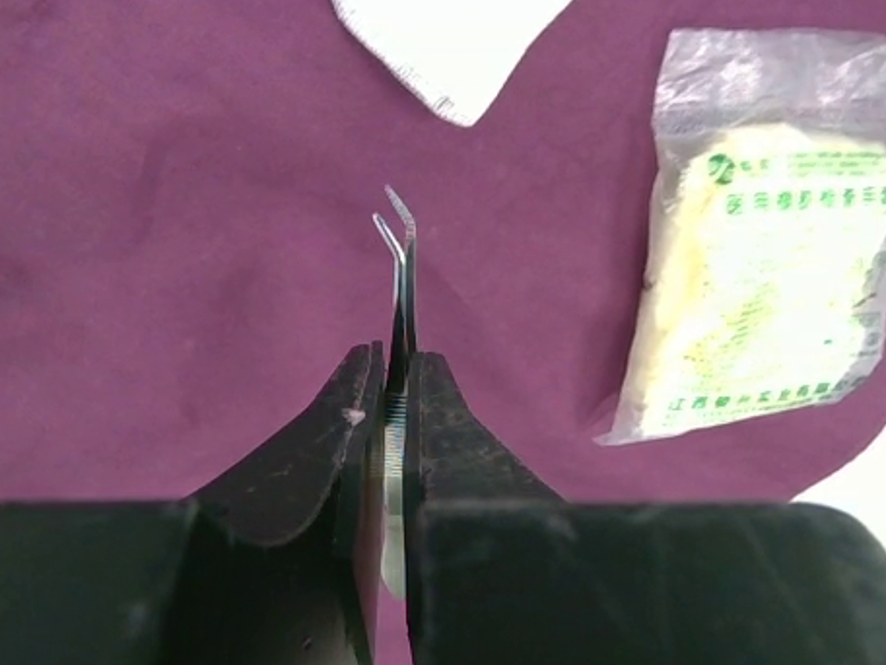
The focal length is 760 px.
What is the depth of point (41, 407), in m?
0.196
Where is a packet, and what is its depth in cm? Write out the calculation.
Position in the image: (780, 127)
Opposite edges: (743, 419), (806, 31)
Size in pixels = √((806 - 743)² + (419 - 31)²) = 393 px
True size ≈ 11.5 cm
Depth = focal length × true size / size in pixels = 760 × 11.5 / 393 = 22.2 cm
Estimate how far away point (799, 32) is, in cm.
20.7
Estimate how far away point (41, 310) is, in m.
0.186
